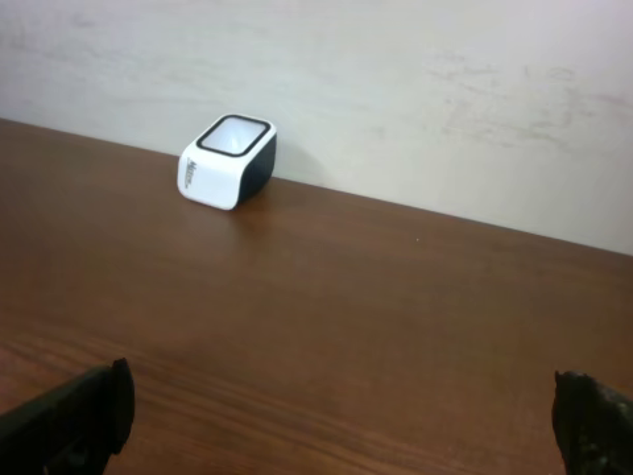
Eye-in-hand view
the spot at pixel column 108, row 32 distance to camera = 625 mm
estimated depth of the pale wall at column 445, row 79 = 524 mm
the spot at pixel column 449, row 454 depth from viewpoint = 275 mm
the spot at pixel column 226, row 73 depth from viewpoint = 602 mm
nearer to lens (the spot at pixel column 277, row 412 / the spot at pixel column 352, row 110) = the spot at pixel column 277, row 412
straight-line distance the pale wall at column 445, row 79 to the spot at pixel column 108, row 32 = 481 mm
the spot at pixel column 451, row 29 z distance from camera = 496 mm
